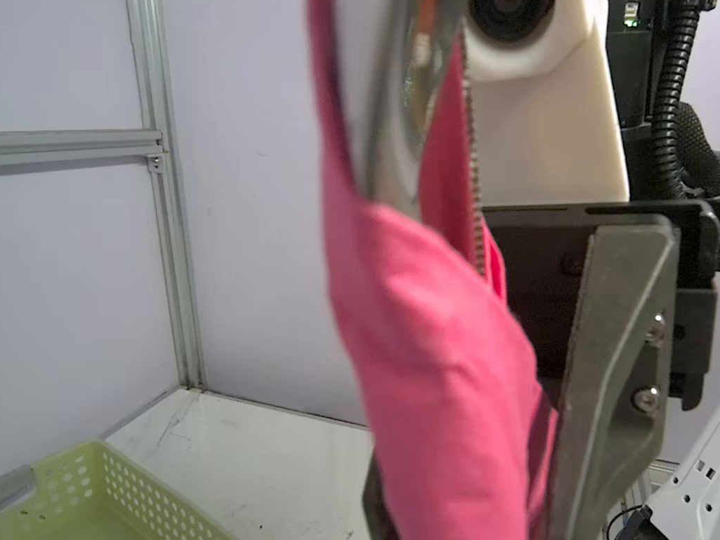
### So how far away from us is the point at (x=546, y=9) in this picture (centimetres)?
Approx. 10.8 centimetres.

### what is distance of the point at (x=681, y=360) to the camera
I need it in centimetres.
Approx. 13.4 centimetres.

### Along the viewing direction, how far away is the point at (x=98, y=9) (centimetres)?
Approx. 72.6 centimetres.

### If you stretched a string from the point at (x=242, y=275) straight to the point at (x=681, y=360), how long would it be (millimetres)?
Approx. 772 millimetres.

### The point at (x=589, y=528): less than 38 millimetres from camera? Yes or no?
No.

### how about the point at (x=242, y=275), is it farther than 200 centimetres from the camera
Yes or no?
No.

